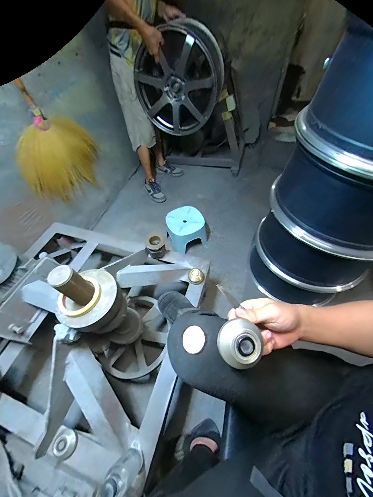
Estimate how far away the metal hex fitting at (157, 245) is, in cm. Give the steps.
Opposite edges: (156, 234), (156, 259)
Real size ≈ 11.4 cm
Apparent size = 259 − 234 = 25 px
Focal length ≈ 190 px
Distance from the camera = focal length × real size / apparent size = 190 × 11.4 / 25 = 86.6 cm
